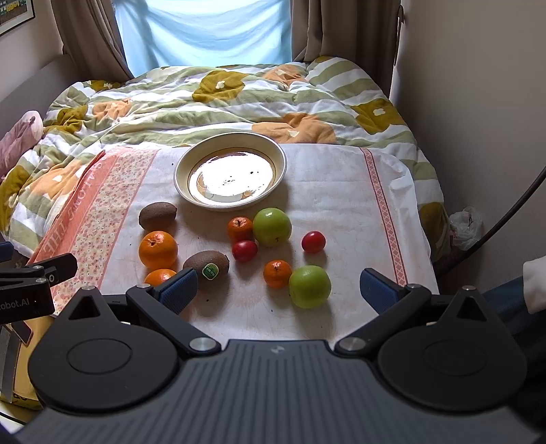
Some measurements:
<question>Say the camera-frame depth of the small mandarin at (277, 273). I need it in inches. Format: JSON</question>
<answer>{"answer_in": 12.2}</answer>
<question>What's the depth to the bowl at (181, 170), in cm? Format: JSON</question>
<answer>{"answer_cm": 43.8}</answer>
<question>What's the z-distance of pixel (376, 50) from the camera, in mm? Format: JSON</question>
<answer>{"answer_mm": 1179}</answer>
